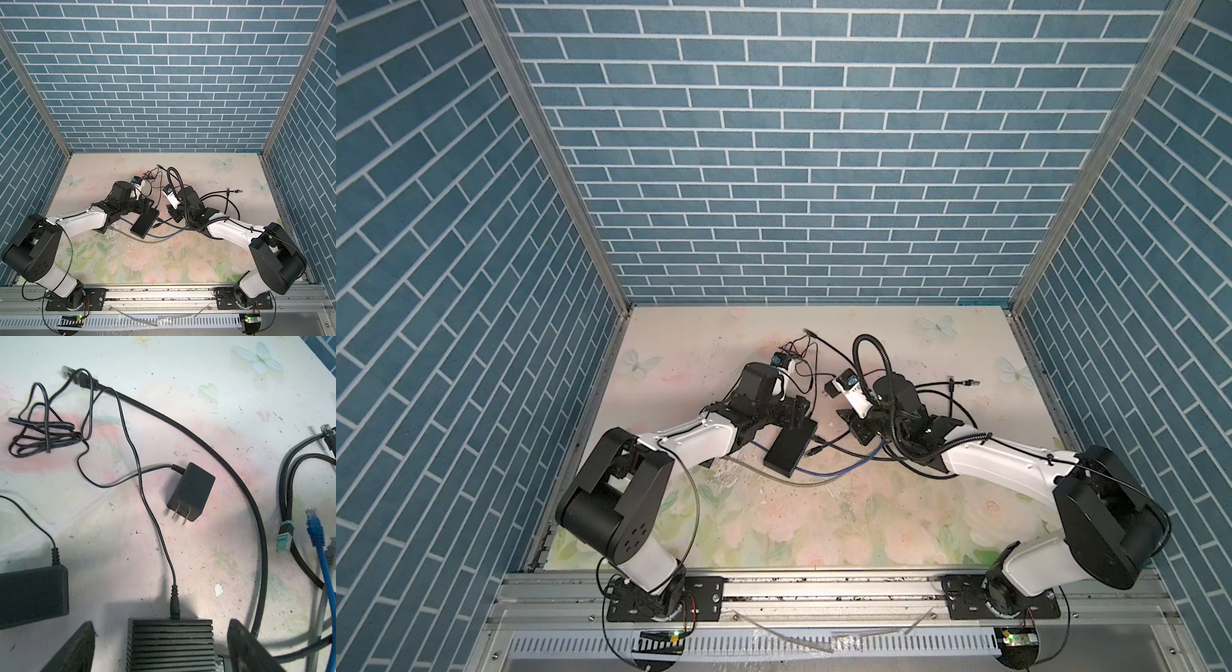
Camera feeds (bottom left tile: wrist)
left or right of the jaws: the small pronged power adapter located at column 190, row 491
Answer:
right
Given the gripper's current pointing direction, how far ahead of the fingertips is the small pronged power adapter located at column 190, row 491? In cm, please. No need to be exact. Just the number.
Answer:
13
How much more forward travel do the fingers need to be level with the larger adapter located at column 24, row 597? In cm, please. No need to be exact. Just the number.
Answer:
3
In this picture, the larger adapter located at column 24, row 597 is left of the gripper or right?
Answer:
left
